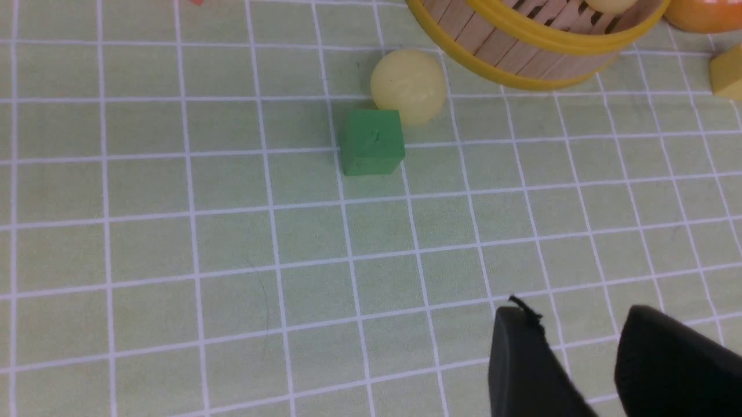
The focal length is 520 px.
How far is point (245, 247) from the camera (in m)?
0.332
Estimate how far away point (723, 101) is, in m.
0.485
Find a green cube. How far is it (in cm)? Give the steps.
Position in the image: (371, 141)
Edge pixels: (370, 109), (373, 175)
Size in the image = √((373 - 370)² + (175 - 109)²) = 66 px
Real size ≈ 4.5 cm
Depth = focal length × real size / size in the image = 520 × 4.5 / 66 = 35.5 cm
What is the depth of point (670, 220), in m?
0.431
